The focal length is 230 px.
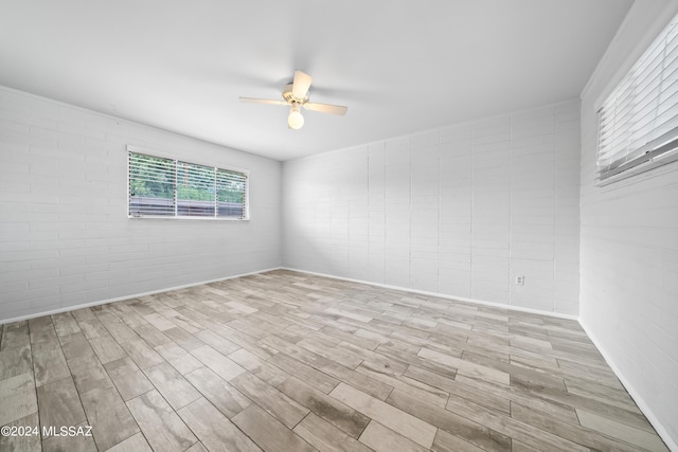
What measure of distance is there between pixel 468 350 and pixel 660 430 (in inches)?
39.4

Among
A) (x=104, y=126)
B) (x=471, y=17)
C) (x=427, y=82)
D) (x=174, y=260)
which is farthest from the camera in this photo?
(x=174, y=260)

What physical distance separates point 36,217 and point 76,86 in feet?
5.30

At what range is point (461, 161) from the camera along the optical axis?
3.48m

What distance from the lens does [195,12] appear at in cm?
166

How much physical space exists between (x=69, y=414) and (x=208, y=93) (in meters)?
2.95

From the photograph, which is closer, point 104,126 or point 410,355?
point 410,355

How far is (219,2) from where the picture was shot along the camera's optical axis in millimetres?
1594

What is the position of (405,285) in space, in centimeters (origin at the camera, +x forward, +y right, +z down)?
(398, 113, 101)

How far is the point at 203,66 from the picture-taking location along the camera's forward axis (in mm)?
2232

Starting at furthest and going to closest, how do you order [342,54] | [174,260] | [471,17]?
[174,260], [342,54], [471,17]

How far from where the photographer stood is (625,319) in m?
1.69

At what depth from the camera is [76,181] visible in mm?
3023

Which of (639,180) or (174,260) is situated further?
(174,260)

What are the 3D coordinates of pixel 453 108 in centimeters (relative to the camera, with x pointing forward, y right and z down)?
(304, 150, -154)

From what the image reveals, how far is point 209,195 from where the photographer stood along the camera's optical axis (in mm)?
4434

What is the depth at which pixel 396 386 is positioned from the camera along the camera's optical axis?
5.31ft

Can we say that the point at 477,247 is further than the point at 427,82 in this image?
Yes

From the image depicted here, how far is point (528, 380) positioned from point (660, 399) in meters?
0.59

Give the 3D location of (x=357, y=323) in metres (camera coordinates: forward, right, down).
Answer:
(2.65, 0.21, 1.11)

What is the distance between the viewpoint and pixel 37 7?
161 centimetres

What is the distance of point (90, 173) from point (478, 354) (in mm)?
5022

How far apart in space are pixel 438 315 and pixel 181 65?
12.6ft
